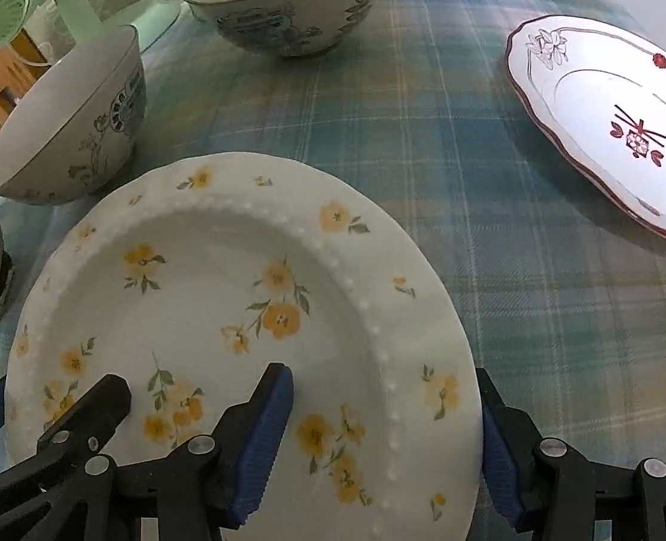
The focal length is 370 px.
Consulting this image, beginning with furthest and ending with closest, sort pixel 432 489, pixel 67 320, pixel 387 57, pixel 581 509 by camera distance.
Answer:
pixel 387 57 → pixel 67 320 → pixel 432 489 → pixel 581 509

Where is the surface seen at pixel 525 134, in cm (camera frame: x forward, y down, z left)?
(16.2, -7.1, -9.7)

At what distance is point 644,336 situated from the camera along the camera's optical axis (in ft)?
0.369

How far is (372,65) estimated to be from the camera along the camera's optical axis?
0.658 feet

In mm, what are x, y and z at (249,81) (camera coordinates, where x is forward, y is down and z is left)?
(215, -123, 57)

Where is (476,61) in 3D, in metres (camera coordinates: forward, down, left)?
(0.190, -0.131, -0.085)

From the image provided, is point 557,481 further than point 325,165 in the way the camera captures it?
No

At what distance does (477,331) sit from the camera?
0.425 ft

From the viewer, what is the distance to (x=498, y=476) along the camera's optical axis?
0.073 meters

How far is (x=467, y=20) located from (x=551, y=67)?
92 millimetres

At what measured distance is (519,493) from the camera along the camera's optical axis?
60mm

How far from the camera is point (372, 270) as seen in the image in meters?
0.112

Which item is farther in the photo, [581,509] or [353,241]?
[353,241]

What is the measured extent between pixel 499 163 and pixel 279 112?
12.3cm

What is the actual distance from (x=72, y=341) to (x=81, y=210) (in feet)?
0.344

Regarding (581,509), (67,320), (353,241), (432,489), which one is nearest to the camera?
(581,509)

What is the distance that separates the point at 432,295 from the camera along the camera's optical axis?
0.103 metres

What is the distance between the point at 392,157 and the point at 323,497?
14.6 centimetres

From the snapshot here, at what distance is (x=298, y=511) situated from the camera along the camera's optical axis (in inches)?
4.12

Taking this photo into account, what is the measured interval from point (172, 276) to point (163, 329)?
0.074 feet

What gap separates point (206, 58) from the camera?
24.1 centimetres

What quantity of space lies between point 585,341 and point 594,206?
0.067 metres
